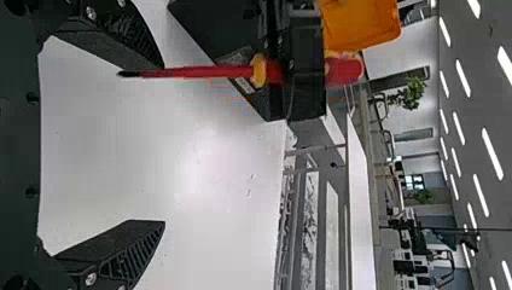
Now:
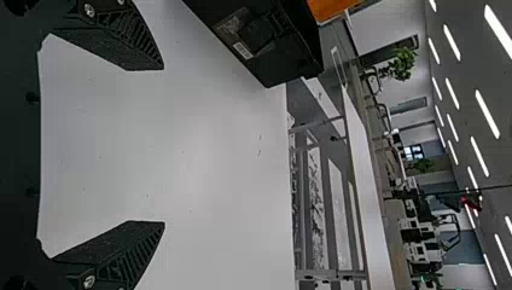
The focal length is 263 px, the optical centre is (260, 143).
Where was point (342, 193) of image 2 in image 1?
[337, 218]
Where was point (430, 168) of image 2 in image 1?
[429, 199]
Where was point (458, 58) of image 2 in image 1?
[467, 94]
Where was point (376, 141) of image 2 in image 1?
[377, 167]
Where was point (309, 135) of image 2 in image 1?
[309, 159]
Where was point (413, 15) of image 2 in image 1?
[427, 46]
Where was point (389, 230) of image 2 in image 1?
[382, 259]
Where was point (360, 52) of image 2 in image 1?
[371, 76]
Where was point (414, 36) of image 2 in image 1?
[426, 67]
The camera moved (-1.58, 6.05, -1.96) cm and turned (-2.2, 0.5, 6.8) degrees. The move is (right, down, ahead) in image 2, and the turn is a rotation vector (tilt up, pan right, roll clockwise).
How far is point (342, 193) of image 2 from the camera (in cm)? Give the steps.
In image 1: (337, 218)
Lens distortion: small
With the camera's turn undone = (337, 218) rotated by (2.2, -0.5, -6.8) degrees = (341, 198)
Disparity in y = 198 - 193 = 5 px, too small to triangulate
Depth by eye ≈ 382.0 cm
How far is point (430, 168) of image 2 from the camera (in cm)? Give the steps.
In image 1: (429, 199)
Lens distortion: small
With the camera's turn undone = (429, 199) rotated by (2.2, -0.5, -6.8) degrees = (430, 168)
Disparity in x = 430 - 430 = 0 px, too small to triangulate
Depth by eye ≈ 1032.1 cm
